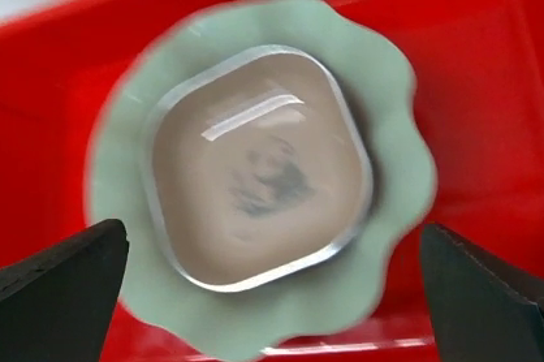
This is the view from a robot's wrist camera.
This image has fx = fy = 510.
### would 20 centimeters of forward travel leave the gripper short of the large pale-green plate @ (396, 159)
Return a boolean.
False

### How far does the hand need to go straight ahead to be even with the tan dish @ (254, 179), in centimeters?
14.2 centimeters.

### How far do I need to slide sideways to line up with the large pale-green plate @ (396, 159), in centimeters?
6.6 centimeters to the right.

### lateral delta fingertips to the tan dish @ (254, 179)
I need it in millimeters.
20 millimeters to the left.

